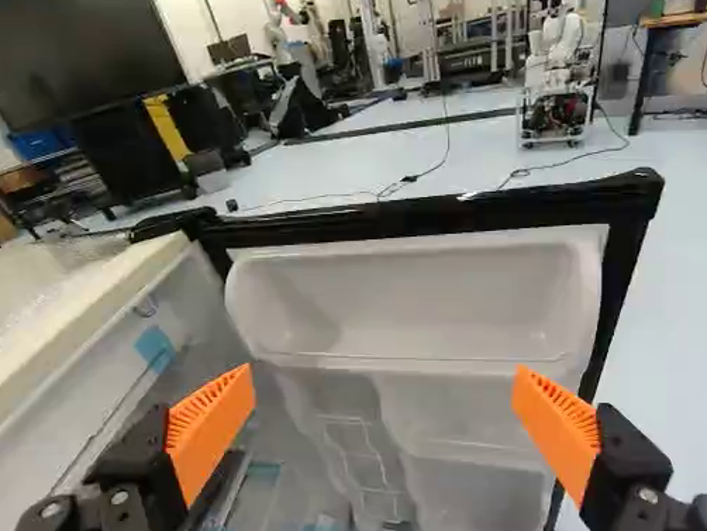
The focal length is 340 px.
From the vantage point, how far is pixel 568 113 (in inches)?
97.81

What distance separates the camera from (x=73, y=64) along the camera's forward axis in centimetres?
329.2

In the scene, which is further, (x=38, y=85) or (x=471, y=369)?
(x=38, y=85)

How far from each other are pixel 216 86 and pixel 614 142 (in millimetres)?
5718

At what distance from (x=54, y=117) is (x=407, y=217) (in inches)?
176.10

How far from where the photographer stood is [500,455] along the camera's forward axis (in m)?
0.426

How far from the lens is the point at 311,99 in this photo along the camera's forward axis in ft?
17.062

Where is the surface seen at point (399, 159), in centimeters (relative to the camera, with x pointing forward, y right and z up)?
(324.5, 44.2, 97.9)

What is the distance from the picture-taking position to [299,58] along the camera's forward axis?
616.5 centimetres

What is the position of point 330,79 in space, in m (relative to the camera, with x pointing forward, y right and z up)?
(7.816, -0.467, 4.011)

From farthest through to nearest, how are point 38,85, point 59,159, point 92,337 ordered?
point 59,159 > point 38,85 > point 92,337

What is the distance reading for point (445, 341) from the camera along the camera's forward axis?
37.5 centimetres

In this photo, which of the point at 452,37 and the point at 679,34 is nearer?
the point at 679,34

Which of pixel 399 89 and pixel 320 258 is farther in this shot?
pixel 399 89

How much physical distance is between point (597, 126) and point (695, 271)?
2.139 meters

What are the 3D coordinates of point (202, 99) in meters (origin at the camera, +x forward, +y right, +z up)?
(4.156, -1.688, 1.855)

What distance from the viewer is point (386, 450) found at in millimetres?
495

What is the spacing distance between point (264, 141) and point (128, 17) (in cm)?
231.4

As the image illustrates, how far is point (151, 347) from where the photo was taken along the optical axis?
45.3 centimetres

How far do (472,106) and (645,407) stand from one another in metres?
4.297

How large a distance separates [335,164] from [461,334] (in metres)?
3.439

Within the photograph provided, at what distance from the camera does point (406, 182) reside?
9.003 feet

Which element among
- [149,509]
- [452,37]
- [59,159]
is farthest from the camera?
[452,37]
